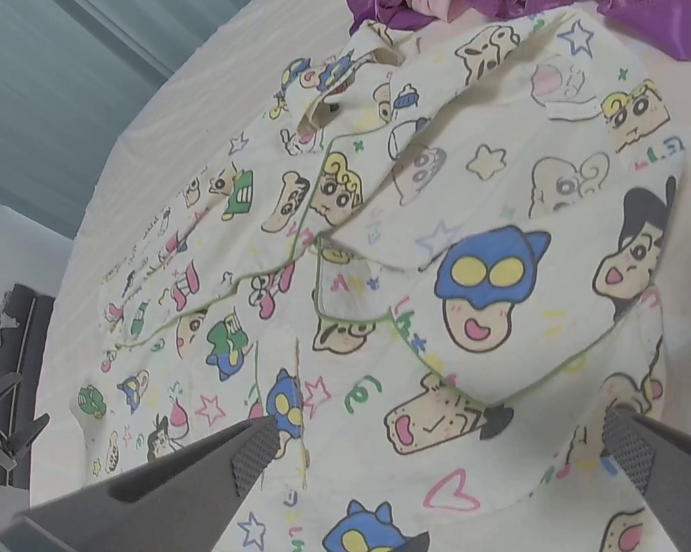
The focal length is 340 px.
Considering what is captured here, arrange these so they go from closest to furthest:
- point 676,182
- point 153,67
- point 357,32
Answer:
point 676,182 → point 357,32 → point 153,67

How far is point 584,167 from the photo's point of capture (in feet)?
0.43

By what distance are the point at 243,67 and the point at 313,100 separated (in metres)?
0.40

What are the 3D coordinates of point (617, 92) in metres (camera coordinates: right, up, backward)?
(0.130, 0.091, -0.121)

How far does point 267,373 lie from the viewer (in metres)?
0.21

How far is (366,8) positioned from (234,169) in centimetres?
21.9

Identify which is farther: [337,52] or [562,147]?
[337,52]

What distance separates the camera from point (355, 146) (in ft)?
0.71

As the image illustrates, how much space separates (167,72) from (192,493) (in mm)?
1785

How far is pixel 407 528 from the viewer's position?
12.7 cm

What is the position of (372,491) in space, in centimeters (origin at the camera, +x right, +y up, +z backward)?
(0.8, -9.8, -14.4)

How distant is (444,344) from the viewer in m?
0.14

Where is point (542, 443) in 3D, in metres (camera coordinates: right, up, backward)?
(0.067, -0.063, -0.104)

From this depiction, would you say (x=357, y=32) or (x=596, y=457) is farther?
(x=357, y=32)

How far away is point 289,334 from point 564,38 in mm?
246

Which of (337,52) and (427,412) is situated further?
(337,52)

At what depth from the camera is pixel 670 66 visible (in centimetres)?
11.6

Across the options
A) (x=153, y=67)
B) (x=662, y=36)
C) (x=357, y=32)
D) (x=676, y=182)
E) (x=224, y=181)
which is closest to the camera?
(x=676, y=182)

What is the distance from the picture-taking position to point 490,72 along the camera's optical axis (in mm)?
174

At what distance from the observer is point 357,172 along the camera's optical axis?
0.709 feet

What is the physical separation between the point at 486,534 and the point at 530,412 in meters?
0.05

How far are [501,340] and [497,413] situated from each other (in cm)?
3.2

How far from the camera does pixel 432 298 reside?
138 mm
